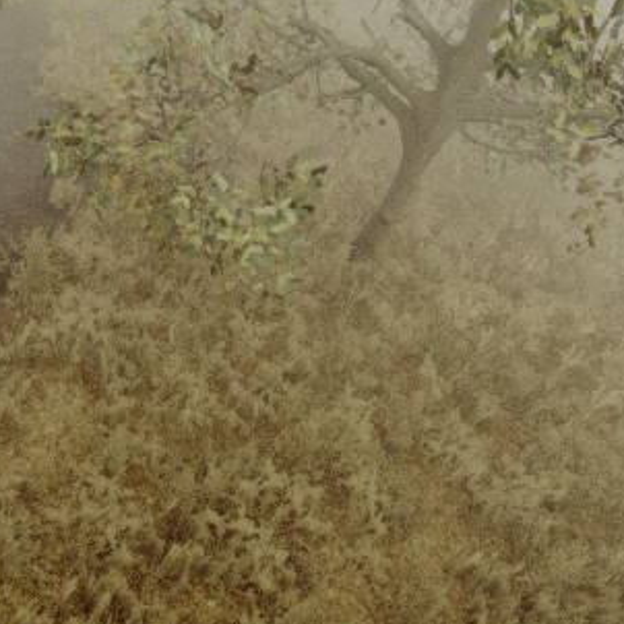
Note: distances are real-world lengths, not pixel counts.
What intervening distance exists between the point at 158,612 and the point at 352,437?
1.97 meters

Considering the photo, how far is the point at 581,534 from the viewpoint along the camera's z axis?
607 centimetres

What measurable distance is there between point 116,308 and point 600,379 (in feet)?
16.4

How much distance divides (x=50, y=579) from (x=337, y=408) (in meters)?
2.44

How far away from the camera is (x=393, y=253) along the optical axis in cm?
867

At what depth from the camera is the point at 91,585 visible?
4398mm

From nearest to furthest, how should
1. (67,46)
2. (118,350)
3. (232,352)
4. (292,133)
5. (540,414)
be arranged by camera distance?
(118,350) → (232,352) → (540,414) → (292,133) → (67,46)

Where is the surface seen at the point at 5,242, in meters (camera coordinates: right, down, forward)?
(-3.02, -0.70, 6.29)

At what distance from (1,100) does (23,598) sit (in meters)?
6.01

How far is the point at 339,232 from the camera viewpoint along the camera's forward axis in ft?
26.3

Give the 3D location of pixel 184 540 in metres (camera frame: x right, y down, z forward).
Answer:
(-0.94, 1.60, 5.06)

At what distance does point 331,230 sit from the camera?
7501 mm

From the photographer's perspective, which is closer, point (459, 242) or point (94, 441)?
point (94, 441)

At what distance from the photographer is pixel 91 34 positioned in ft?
30.1

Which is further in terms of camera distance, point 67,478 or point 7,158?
point 7,158

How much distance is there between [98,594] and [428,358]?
12.0 feet

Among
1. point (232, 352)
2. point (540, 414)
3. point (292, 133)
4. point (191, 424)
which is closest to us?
point (191, 424)

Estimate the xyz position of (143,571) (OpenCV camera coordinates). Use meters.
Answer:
(-1.17, 1.72, 4.80)

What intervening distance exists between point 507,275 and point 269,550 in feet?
15.5

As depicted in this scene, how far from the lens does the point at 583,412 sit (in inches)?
293

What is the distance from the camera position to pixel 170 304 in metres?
6.55

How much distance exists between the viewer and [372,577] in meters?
5.22
